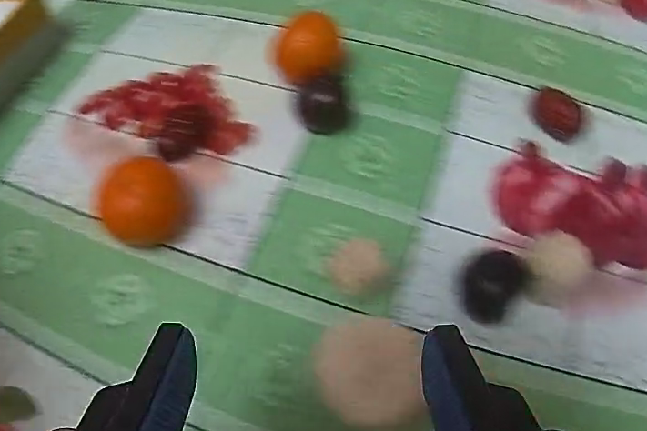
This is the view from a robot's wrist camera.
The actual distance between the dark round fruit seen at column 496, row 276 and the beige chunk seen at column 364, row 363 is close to 0.056 meters.
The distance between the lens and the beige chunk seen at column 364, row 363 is 0.157 meters.
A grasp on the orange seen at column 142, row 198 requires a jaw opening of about 0.035 meters.
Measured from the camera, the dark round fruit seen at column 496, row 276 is 0.179 meters away.
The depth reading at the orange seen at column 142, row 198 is 0.199 meters.
